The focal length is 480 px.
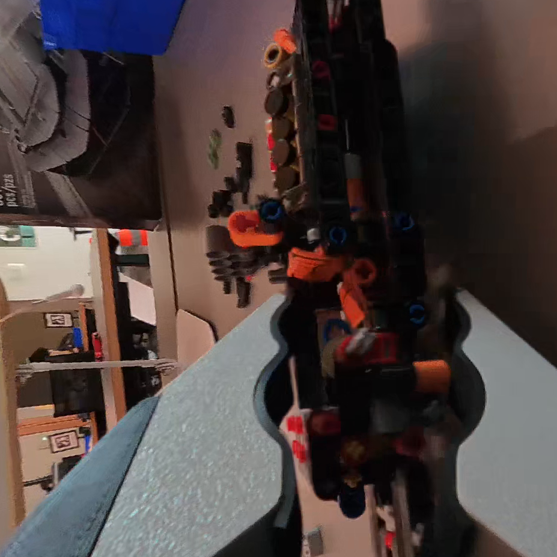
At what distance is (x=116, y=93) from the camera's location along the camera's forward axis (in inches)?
24.29

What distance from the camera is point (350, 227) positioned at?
0.123 m

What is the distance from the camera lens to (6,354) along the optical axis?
431 mm

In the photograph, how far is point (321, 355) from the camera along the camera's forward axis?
127 millimetres

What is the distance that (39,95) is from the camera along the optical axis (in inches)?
23.28

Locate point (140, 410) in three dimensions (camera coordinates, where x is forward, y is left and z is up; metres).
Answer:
(0.093, 0.024, -0.025)

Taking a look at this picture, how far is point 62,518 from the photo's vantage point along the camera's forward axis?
0.239 feet

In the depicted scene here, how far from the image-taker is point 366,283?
0.399ft

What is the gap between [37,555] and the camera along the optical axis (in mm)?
68

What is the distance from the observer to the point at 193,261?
1.638ft
